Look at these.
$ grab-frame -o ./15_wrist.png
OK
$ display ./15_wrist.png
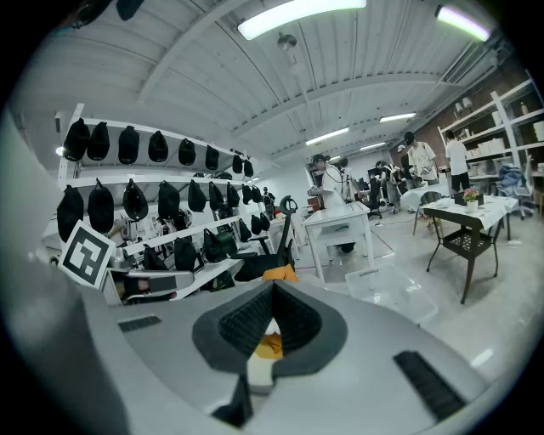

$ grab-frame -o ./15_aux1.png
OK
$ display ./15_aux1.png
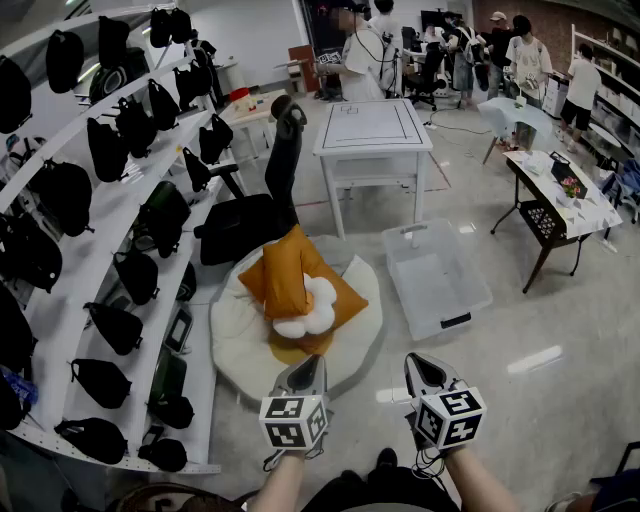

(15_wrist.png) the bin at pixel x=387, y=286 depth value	0.9 meters
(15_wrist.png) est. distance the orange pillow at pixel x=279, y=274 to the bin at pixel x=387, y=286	1.0 meters
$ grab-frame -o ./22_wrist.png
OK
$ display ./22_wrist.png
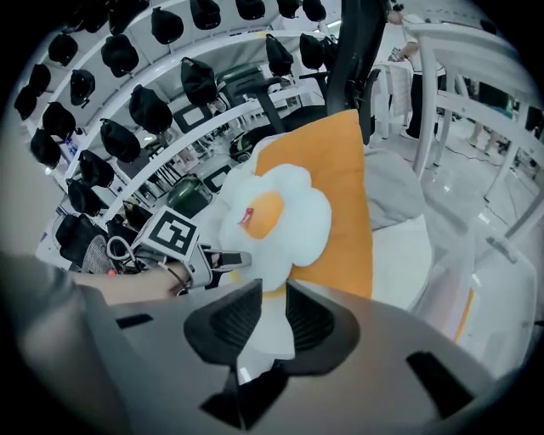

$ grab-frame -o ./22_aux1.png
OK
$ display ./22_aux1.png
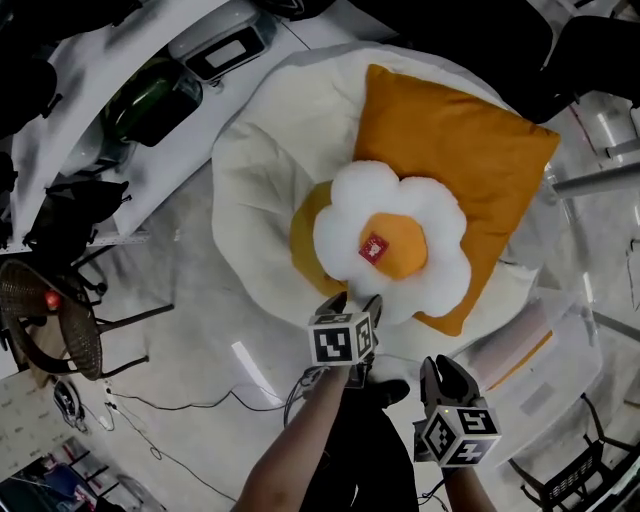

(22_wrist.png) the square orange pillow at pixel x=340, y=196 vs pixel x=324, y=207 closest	pixel x=324, y=207
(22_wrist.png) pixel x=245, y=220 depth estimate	0.3 meters
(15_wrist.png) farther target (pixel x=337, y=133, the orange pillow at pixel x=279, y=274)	pixel x=337, y=133
